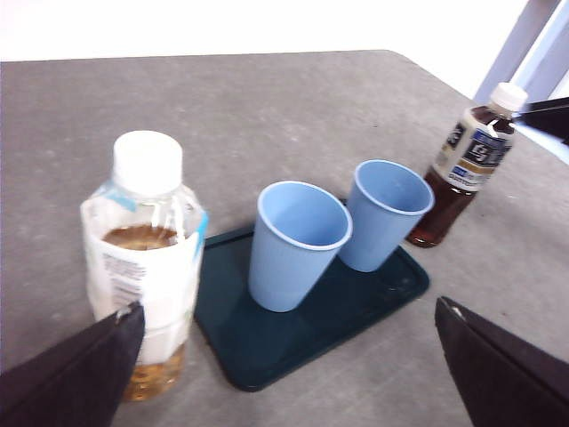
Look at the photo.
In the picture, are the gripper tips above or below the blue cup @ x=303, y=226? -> The gripper tips appear below the blue cup @ x=303, y=226 in the picture.
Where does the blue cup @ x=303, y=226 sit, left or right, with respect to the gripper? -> I'd say right.
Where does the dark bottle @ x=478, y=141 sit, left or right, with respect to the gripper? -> I'd say right.
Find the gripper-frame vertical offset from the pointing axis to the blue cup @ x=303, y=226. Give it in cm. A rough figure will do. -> Move the gripper 8 cm down.
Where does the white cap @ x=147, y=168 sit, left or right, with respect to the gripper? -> I'd say left.
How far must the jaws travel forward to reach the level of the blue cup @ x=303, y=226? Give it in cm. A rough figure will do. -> Approx. 26 cm.
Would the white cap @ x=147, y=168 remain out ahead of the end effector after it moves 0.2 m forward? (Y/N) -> N.
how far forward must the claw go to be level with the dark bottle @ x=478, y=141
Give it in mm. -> Close to 295 mm.
